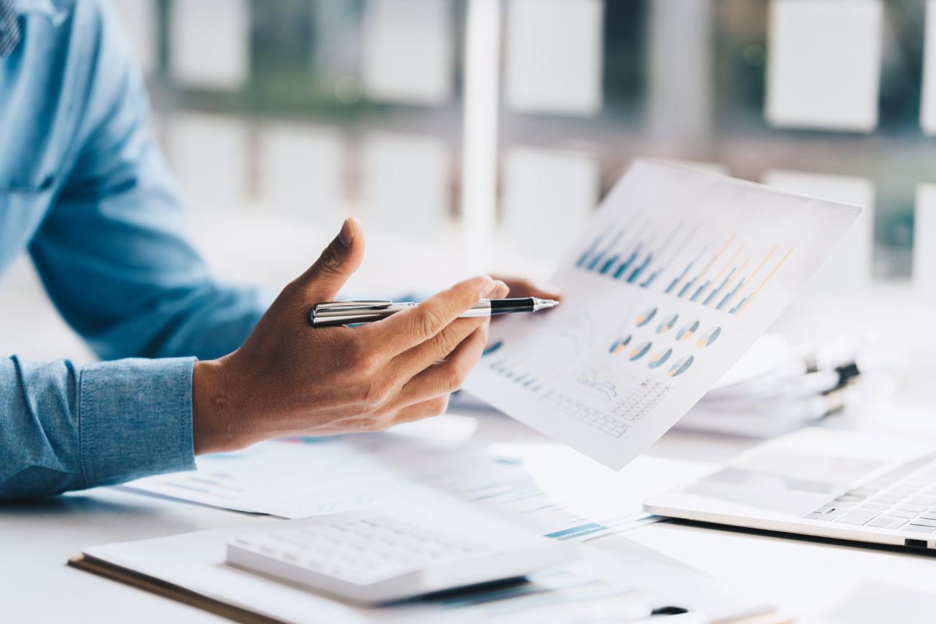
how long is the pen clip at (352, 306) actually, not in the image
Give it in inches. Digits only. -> 1.7
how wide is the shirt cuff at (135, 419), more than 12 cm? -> No
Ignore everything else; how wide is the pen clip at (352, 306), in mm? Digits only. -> 5
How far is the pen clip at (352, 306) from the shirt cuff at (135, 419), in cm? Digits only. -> 13.3
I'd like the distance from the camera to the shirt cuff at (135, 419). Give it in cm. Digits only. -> 81.4
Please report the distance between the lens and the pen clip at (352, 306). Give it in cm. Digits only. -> 80.0
